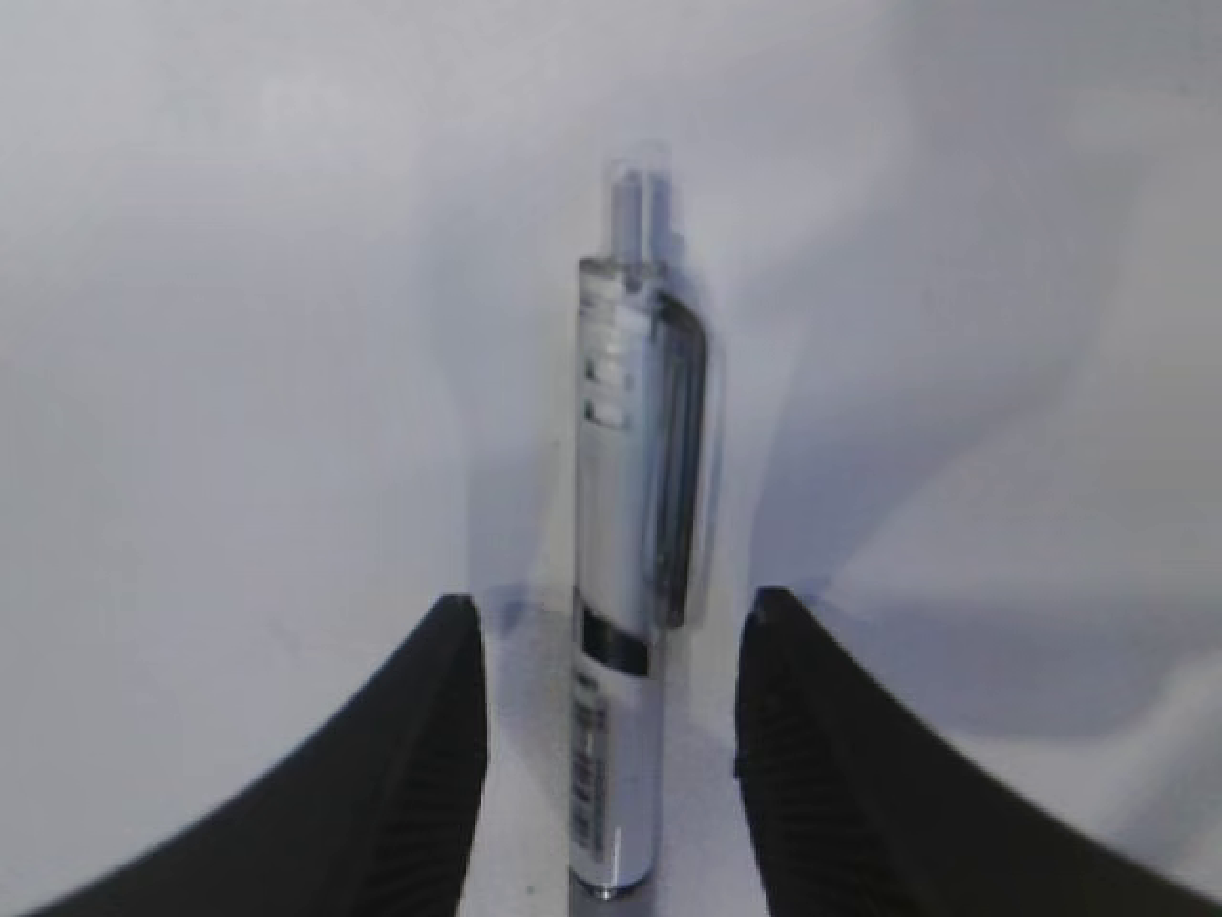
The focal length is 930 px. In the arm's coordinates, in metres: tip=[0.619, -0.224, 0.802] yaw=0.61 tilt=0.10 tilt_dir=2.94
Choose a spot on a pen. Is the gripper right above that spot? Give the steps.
Pen: pixel (631, 554)
Going straight down, the gripper lands at: (606, 618)
Gap right in the image ≈ 0.003 m
Gap up in the image ≈ 0.010 m
Image right, in the arm's axes = (cos(yaw), sin(yaw)) = (cos(0.61), sin(0.61)) = (0.820, 0.573)
Image up, in the arm's axes = (-sin(yaw), cos(yaw)) = (-0.573, 0.820)
Move = gap right · image right + gap up · image up = 0.003 · (0.820, 0.573) + 0.010 · (-0.573, 0.820) = (-0.003, 0.010) m
New position = tip + move = (0.619, -0.224) + (-0.003, 0.010) = (0.616, -0.214) m
Length of the move = √((-0.003)² + 0.010²) = 0.010 m
Lined up (within 0.02 m)? 0.010 < 0.02, so yes
